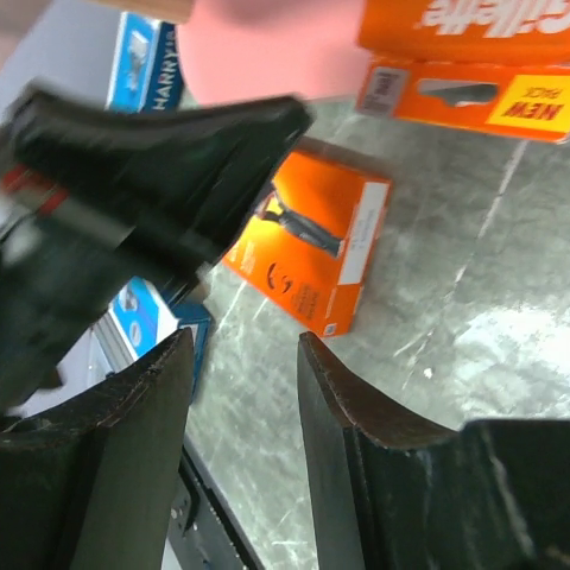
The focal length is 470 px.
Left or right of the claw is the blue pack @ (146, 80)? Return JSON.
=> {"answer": "left"}
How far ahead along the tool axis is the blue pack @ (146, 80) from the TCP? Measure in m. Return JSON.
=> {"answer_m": 0.356}
